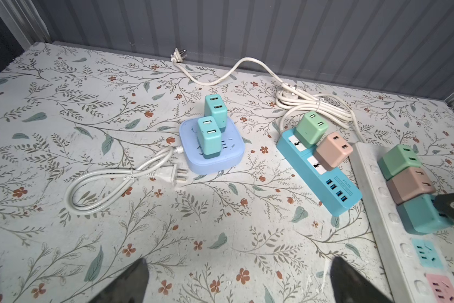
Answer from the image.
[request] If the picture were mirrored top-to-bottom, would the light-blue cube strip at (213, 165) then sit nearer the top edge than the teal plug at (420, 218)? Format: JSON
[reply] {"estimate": "no"}
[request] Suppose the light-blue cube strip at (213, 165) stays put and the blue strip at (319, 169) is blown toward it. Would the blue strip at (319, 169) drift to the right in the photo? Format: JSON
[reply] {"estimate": "no"}
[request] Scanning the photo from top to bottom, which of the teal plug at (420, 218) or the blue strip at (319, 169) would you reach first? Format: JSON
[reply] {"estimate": "the blue strip"}
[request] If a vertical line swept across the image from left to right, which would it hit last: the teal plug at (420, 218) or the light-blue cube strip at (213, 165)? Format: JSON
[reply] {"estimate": "the teal plug"}
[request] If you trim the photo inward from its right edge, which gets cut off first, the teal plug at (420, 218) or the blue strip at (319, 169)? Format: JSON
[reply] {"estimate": "the teal plug"}
